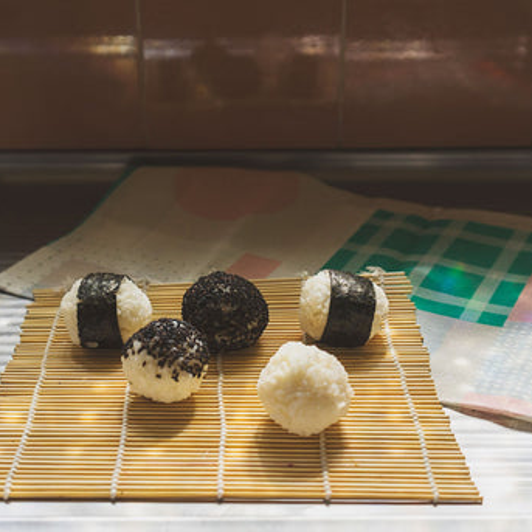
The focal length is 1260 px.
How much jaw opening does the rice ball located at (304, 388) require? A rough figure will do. Approximately 50 mm.
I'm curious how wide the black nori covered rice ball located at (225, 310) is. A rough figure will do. Approximately 50 mm.
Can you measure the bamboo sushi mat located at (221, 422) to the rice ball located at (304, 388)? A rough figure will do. Approximately 55 mm.
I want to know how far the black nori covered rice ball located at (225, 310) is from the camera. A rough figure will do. Approximately 748 mm.
